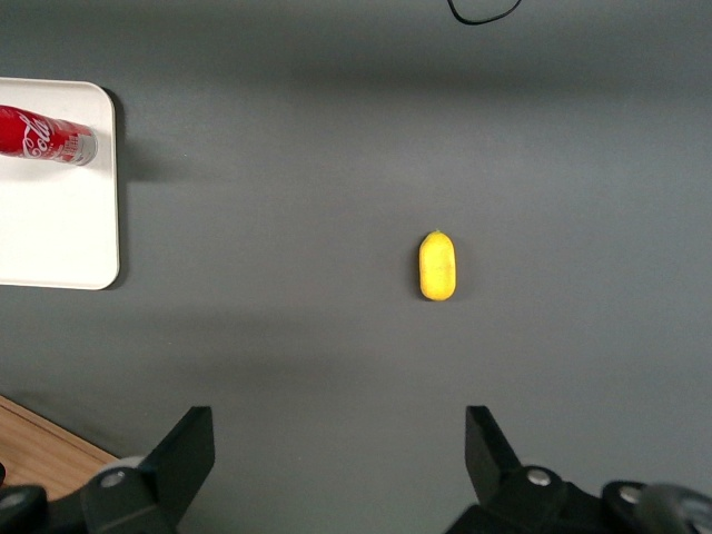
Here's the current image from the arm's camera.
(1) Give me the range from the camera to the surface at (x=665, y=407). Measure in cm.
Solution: 60.0 centimetres, roughly.
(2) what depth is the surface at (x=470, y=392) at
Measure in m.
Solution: Close to 0.598 metres.
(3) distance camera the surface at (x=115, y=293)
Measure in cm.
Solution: It's 58.2 centimetres away.
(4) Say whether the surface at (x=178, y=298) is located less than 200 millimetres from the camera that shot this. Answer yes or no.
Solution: No.
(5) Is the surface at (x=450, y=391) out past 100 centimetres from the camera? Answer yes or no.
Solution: No.
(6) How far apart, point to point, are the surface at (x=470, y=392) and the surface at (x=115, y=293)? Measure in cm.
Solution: About 50.8 centimetres apart.
